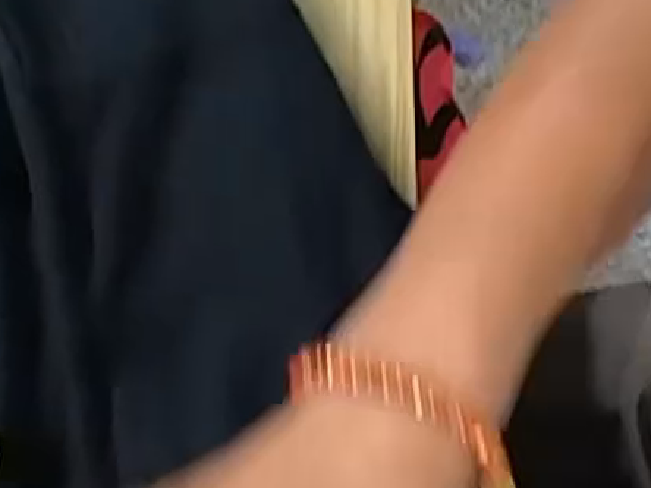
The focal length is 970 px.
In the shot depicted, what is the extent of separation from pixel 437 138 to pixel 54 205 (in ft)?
2.717

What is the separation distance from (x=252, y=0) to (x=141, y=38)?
0.049 meters

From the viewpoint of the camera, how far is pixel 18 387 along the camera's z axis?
342 millimetres

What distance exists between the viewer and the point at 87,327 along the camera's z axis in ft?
1.168

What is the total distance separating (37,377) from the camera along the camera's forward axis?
0.345m

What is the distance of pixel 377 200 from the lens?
39.3 cm

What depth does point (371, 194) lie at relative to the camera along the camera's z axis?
0.393 m

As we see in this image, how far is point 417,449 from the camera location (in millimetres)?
233

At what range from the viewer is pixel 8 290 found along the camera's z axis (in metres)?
0.355

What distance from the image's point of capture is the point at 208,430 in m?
0.352

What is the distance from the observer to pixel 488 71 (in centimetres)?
134.7

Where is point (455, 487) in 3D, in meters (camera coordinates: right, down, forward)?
(0.032, 0.059, 0.233)

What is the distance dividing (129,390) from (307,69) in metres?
0.147

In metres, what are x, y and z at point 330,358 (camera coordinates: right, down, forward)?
(0.002, 0.030, 0.256)

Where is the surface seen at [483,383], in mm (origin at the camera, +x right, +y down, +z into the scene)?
(42, 37, 256)
